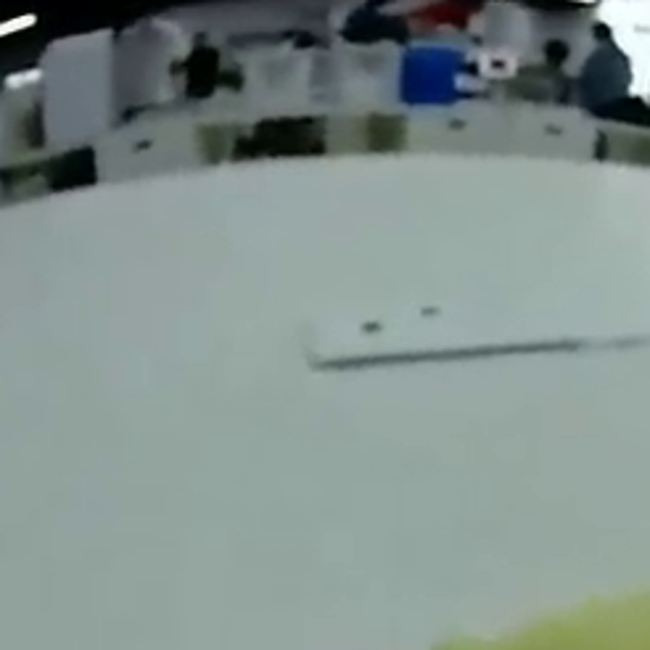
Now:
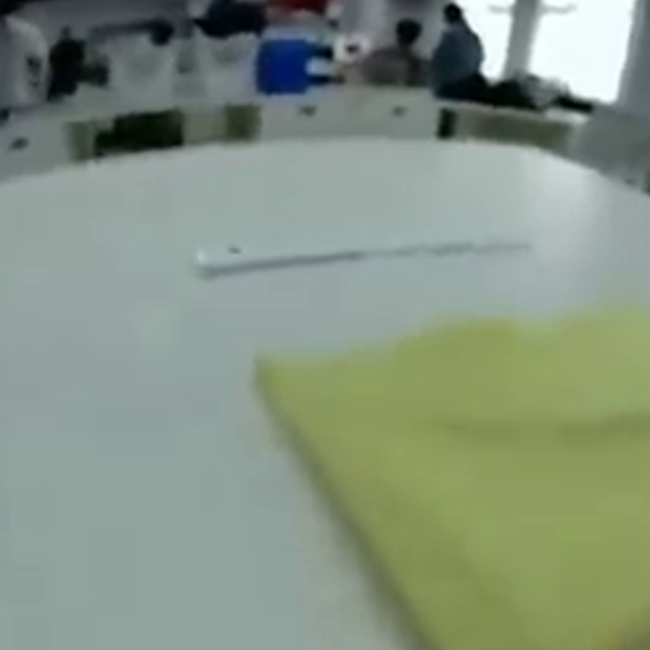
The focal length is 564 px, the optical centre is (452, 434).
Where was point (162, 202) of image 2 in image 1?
[274, 229]
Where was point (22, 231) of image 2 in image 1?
[87, 259]
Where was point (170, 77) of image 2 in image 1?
[307, 85]
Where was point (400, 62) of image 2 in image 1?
[549, 80]
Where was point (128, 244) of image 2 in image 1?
[212, 296]
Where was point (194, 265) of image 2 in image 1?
[302, 348]
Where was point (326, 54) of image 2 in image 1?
[471, 69]
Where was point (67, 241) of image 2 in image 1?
[133, 283]
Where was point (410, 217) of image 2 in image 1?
[622, 277]
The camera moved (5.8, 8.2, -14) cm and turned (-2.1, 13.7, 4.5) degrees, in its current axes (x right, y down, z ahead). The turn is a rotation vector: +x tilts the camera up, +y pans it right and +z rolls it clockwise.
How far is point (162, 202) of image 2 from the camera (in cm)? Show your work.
Match in image 1: (274, 229)
Lens distortion: too large to triangulate
Estimated depth ≈ 49.8 cm
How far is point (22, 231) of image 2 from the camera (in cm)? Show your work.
Match in image 1: (87, 259)
Lens distortion: too large to triangulate
Estimated depth ≈ 41.9 cm
